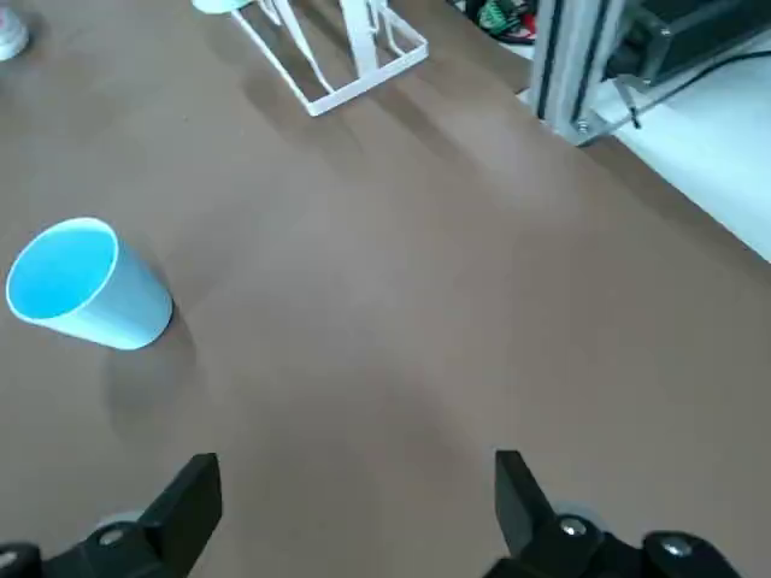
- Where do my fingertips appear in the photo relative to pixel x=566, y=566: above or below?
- Above
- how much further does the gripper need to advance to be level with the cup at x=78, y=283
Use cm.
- 19.2 cm
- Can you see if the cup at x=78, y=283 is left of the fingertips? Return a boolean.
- True
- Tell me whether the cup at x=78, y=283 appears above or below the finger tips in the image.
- Above
